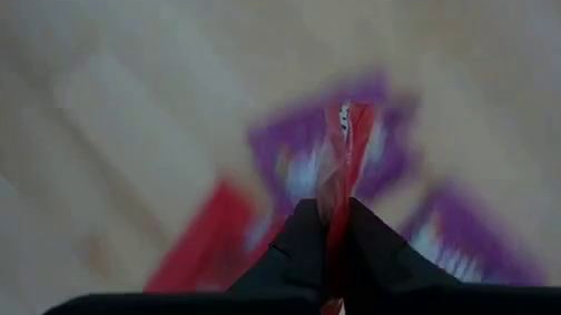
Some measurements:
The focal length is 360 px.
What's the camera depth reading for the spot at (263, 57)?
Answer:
I'd say 20.3 cm.
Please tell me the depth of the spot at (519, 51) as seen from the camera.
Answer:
Maybe 19.8 cm.
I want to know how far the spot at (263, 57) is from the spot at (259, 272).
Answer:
Somewhere around 15.8 cm.
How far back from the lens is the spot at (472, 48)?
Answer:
Roughly 19.9 cm from the viewpoint.
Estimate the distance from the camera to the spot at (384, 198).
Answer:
Looks like 20.6 cm.
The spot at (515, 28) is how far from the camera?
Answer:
The spot at (515, 28) sits about 19.8 cm away.
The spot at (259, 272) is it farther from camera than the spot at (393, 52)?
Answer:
No.
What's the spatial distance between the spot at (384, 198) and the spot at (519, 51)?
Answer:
About 11.2 cm apart.
